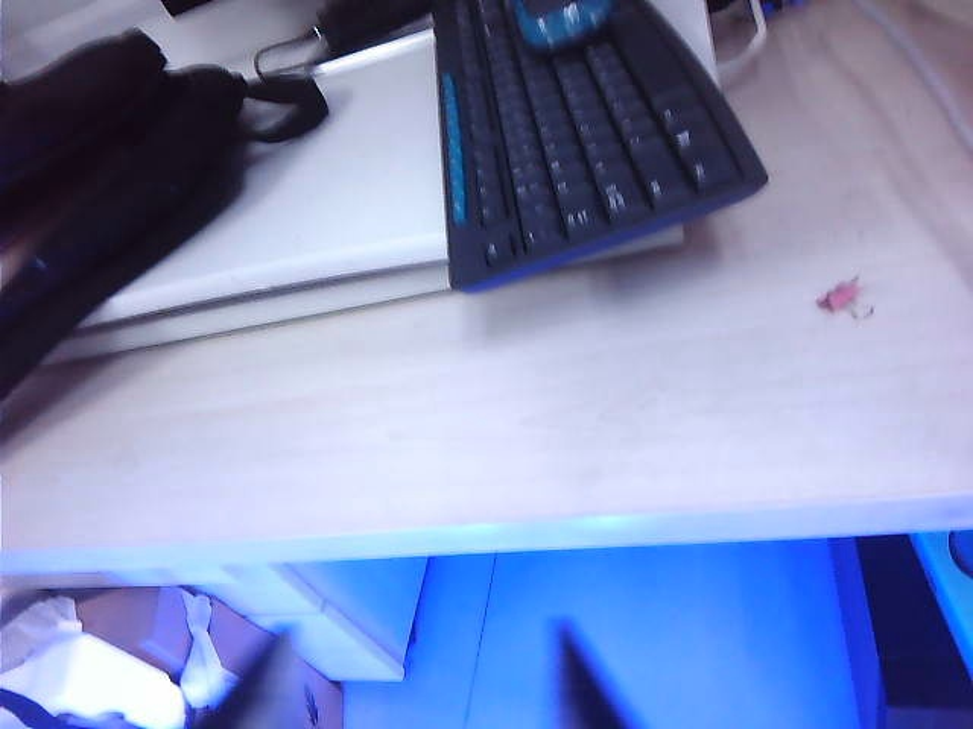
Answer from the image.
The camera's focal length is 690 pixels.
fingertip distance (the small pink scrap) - 11.4 in
